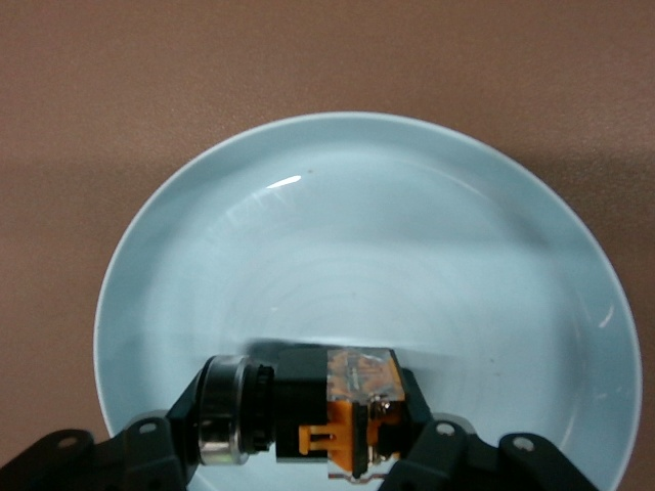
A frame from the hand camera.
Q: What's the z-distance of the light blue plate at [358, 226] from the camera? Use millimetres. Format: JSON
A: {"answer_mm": 139}
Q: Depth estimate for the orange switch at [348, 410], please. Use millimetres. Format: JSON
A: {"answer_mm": 114}
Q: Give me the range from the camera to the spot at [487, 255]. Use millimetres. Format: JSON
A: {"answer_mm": 135}
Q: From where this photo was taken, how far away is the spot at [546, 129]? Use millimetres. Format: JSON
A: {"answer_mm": 133}
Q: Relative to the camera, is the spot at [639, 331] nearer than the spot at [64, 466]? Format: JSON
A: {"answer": false}
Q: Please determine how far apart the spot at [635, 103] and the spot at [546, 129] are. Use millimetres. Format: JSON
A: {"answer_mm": 28}
